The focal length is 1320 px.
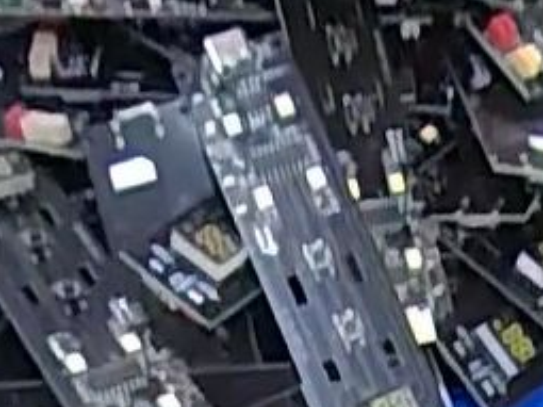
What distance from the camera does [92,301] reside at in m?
0.261

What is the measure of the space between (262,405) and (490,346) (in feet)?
0.169

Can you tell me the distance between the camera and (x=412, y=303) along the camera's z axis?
26.4cm

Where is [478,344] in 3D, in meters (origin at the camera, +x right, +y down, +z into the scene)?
(0.042, 0.029, 0.266)

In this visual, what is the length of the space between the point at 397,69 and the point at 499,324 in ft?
0.193

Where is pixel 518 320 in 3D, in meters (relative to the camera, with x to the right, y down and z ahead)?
(0.051, 0.024, 0.267)

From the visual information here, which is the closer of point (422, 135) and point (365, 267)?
point (365, 267)

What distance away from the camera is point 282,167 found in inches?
10.17

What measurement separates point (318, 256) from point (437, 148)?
4.9 cm

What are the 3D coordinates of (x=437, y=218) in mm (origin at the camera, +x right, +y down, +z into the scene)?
(35, 3, 273)

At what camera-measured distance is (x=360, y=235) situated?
0.260 m

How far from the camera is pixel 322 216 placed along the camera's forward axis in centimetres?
25.5

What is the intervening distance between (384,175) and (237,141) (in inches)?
1.24

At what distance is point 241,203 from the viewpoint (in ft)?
0.847

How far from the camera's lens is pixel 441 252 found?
0.893 feet

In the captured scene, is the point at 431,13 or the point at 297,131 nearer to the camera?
the point at 297,131

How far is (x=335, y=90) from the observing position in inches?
10.58

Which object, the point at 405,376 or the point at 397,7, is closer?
the point at 405,376

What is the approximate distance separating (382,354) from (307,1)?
73 mm

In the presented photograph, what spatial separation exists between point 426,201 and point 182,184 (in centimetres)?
5.1

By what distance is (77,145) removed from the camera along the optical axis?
285mm
